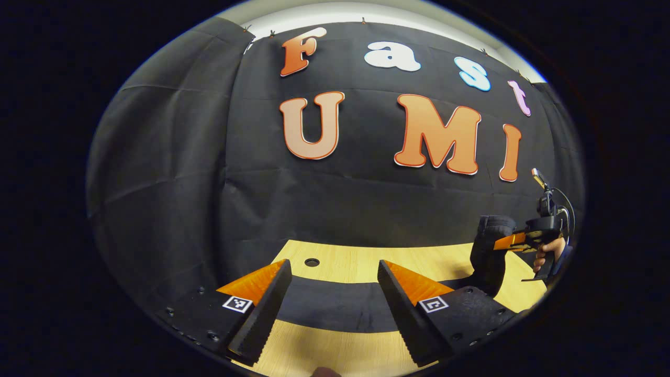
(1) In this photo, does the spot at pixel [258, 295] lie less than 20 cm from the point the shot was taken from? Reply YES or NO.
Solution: YES
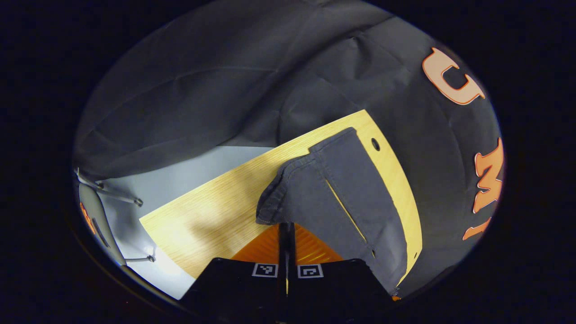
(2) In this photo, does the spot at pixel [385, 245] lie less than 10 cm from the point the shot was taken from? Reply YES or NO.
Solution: NO
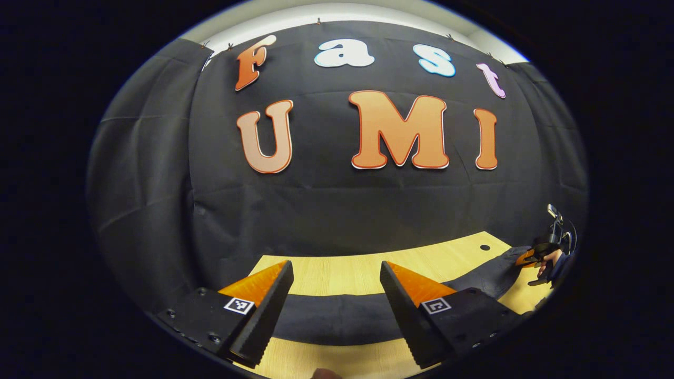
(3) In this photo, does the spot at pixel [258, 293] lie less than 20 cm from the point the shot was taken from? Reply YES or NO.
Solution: YES
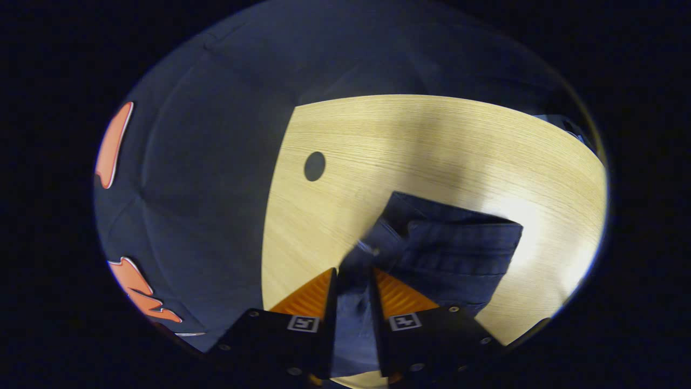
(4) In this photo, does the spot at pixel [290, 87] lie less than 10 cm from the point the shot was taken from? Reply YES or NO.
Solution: NO
